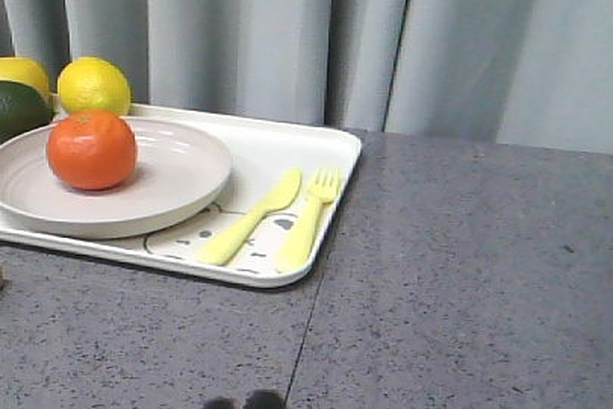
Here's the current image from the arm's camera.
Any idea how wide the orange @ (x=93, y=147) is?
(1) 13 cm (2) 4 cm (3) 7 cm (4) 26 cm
(3) 7 cm
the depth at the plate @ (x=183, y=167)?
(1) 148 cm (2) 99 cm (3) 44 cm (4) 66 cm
(4) 66 cm
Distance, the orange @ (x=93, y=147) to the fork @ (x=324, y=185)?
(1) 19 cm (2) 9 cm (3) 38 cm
(1) 19 cm
